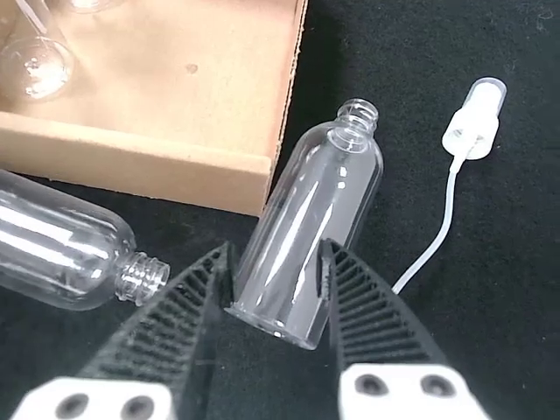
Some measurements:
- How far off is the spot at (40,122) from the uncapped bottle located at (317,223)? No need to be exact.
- 111 mm
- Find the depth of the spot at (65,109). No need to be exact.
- 203 mm
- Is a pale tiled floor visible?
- no
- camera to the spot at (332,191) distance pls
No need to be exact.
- 161 mm
